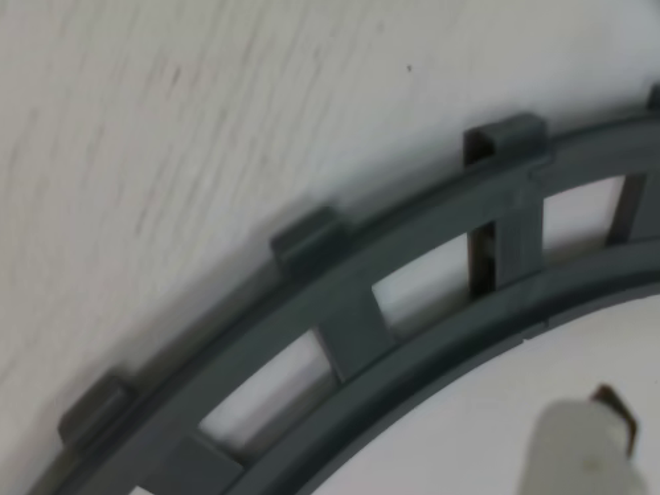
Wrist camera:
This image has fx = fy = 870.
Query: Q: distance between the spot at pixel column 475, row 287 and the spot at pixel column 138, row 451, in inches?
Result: 2.5 inches
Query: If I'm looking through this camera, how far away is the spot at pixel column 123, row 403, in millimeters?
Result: 126 millimeters
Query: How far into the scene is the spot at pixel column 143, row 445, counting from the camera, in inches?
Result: 4.9 inches
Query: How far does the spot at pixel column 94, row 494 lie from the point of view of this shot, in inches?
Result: 4.9 inches
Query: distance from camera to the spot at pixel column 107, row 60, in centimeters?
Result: 10.7 centimeters
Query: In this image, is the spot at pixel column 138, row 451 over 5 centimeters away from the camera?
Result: yes
